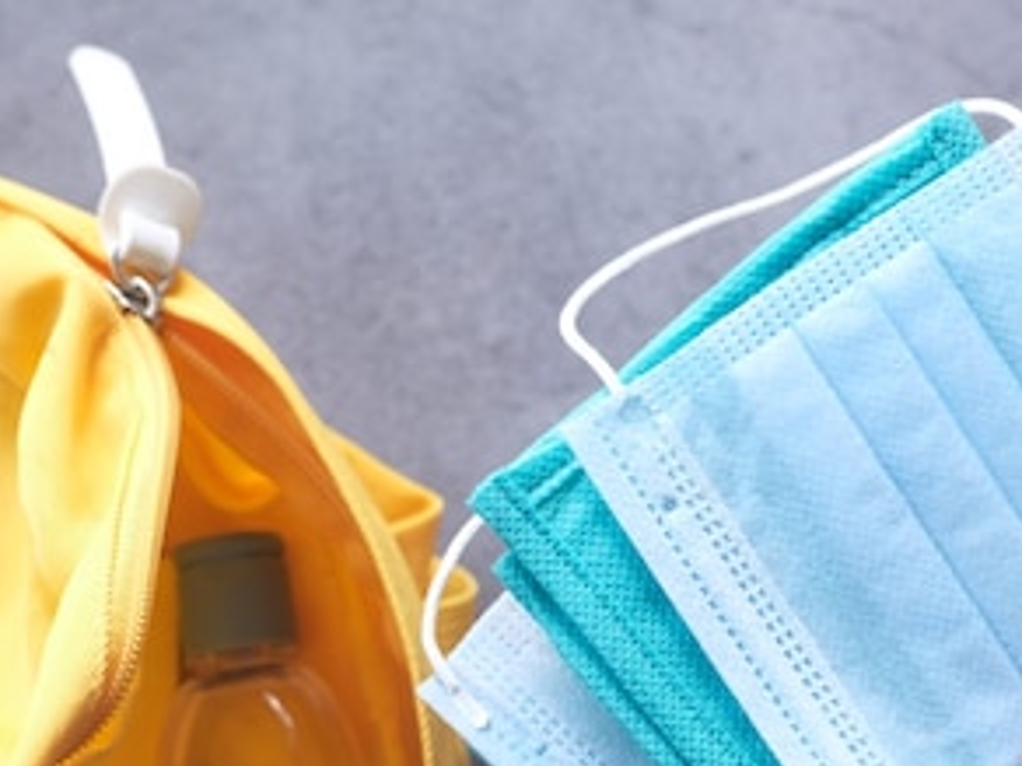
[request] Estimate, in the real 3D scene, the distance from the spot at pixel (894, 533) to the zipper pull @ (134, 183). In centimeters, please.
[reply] 13.8 cm
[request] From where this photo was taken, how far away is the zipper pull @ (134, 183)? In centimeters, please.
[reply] 48.4 cm
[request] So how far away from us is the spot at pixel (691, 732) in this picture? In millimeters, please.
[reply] 482 mm
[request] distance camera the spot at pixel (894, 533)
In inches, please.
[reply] 18.7 in
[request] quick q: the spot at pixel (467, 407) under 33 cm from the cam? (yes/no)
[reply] no
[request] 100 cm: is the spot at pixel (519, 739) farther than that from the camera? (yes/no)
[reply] no
